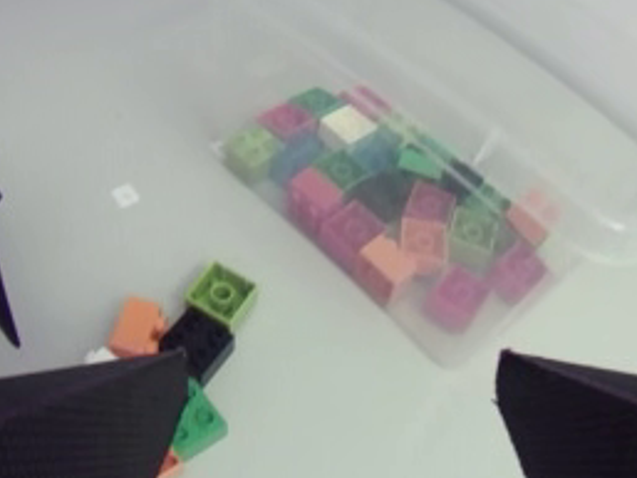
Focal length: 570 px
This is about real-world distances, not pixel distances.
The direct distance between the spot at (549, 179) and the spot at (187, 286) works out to 232 mm.
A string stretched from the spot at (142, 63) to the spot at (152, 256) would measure 213 mm.
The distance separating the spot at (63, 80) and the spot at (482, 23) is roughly 348 mm.
